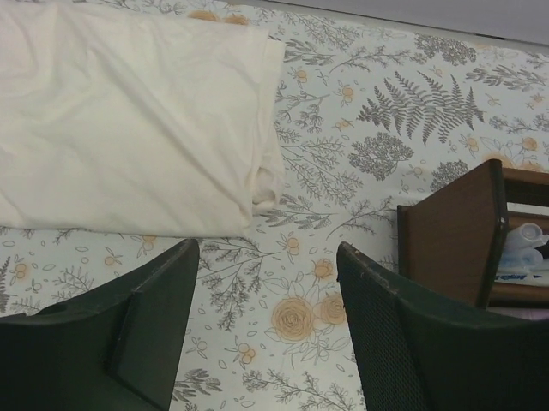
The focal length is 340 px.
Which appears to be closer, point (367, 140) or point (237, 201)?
point (237, 201)

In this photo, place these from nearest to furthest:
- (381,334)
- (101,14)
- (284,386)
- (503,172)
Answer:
(381,334)
(503,172)
(284,386)
(101,14)

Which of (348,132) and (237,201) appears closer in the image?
(237,201)

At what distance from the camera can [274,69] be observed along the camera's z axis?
380 mm

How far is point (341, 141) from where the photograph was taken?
372mm

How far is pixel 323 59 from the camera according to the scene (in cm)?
40.4

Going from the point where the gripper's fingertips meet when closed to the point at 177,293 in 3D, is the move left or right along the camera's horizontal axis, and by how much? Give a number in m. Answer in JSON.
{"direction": "left", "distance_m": 0.031}

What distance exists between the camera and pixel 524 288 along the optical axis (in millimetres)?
235

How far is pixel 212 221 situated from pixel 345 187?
0.473 feet

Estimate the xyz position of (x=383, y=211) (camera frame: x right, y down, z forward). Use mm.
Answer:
(122, 3, 352)

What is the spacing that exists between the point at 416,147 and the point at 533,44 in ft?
0.853

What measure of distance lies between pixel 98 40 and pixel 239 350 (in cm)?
34.7

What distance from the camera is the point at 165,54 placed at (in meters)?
0.356

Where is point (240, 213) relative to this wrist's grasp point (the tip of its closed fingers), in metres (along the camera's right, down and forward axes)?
(-0.024, -0.013, 0.167)

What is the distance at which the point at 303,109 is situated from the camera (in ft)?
1.249

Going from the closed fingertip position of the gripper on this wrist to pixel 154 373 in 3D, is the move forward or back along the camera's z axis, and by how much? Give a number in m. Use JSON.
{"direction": "back", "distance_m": 0.053}

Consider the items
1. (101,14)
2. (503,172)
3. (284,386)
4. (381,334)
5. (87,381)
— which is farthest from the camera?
(101,14)

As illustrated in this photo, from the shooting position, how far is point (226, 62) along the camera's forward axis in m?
0.359

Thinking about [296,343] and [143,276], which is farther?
[296,343]

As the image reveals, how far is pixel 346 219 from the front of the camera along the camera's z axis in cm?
34.6

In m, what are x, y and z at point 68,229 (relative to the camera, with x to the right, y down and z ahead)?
(-0.190, 0.020, 0.318)

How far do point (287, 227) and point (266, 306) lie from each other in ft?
0.262

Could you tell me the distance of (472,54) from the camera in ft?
1.403

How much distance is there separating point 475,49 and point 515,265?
1.146 ft

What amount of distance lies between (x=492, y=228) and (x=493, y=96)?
28.5 cm

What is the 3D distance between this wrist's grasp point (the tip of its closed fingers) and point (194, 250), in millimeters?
31

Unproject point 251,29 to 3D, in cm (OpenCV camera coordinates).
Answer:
(-1.8, -20.6, 38.4)
